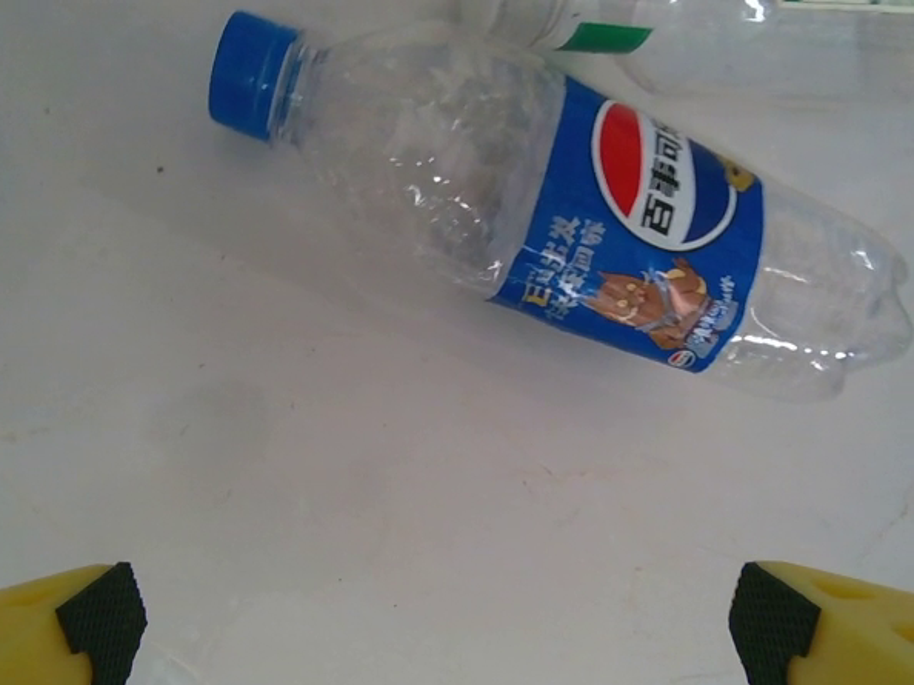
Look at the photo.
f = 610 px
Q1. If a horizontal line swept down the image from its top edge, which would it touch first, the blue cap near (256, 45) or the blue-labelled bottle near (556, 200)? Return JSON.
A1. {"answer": "the blue cap"}

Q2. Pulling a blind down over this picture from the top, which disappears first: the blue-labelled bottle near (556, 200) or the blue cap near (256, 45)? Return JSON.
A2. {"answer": "the blue cap"}

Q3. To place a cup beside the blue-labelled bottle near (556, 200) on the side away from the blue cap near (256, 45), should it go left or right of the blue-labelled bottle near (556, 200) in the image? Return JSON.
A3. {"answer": "right"}

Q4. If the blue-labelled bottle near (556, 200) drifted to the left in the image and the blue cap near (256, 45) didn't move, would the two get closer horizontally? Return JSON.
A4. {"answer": "yes"}

